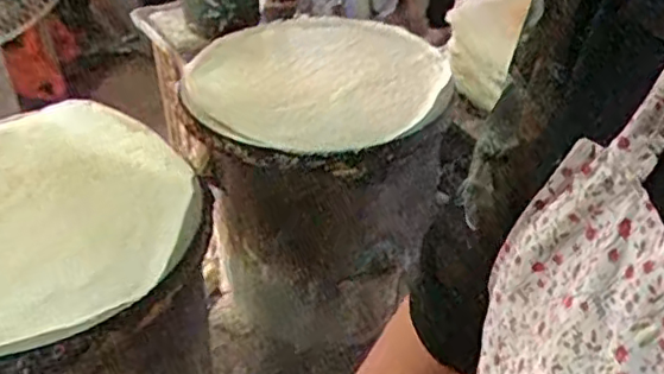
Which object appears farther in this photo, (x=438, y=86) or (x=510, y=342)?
(x=438, y=86)

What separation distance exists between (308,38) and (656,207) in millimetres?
923

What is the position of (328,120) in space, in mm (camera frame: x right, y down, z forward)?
(-5, -87, 928)

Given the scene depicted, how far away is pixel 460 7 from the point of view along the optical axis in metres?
1.228

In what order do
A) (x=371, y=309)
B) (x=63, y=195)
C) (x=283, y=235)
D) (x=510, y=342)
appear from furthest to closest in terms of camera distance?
(x=371, y=309)
(x=283, y=235)
(x=63, y=195)
(x=510, y=342)

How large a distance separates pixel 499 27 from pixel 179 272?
0.775m

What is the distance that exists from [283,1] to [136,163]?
2.060 ft

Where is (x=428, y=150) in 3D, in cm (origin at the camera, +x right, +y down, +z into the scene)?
(13.4, -5.1, 98.7)

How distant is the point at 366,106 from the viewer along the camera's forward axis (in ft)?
3.136

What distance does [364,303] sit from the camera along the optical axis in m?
1.081

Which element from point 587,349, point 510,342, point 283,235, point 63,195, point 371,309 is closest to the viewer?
point 587,349

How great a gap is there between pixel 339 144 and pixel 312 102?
0.343 feet

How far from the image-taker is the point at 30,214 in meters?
0.802

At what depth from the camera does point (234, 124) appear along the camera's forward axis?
0.919 meters

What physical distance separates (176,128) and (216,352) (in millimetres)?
591

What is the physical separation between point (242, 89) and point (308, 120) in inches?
4.47

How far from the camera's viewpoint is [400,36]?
3.750ft

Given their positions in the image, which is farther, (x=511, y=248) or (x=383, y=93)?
(x=383, y=93)

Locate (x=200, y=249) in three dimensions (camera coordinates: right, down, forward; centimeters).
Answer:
(-13.9, 6.6, 75.0)

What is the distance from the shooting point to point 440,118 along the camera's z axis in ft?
3.174

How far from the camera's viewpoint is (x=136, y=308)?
68.0 centimetres

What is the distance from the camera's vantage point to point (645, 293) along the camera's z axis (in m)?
0.242

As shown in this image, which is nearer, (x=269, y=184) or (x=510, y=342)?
(x=510, y=342)
